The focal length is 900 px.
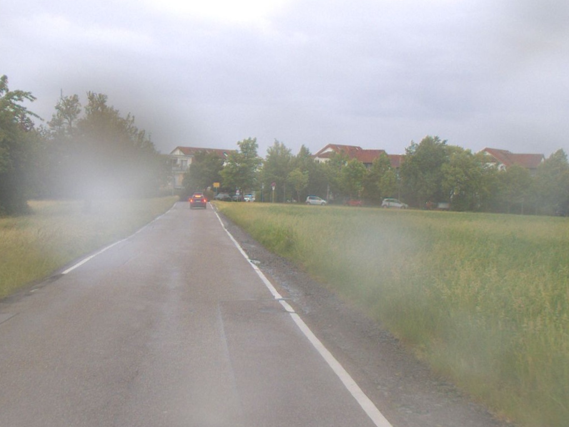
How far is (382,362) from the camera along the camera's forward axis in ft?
31.1

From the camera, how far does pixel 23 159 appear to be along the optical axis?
4903 centimetres

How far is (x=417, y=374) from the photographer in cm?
867

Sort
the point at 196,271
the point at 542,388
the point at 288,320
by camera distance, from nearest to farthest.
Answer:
the point at 542,388, the point at 288,320, the point at 196,271

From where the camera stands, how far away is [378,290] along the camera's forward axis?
13459mm

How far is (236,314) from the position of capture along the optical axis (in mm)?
12455

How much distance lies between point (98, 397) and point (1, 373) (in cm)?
138

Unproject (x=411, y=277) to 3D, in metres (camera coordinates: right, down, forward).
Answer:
(1.75, 0.85, 12.61)

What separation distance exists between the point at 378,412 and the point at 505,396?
1.16 m

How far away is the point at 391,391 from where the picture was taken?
7.82m

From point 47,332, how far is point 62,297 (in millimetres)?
3682

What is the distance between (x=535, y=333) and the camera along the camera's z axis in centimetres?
845

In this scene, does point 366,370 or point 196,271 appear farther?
point 196,271

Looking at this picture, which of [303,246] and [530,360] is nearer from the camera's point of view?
[530,360]

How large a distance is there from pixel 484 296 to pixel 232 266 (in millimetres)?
11718

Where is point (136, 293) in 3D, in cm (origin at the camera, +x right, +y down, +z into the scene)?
(-242, 125, 1462)

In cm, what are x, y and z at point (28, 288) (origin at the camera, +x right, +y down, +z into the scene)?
(-474, 132, 1635)

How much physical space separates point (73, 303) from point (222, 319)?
8.73 feet

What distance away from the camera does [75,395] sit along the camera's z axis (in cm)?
695

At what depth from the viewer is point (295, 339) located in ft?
34.2

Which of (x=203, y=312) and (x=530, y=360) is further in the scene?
(x=203, y=312)

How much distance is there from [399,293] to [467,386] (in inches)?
157

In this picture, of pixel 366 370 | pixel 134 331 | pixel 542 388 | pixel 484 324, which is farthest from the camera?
pixel 134 331
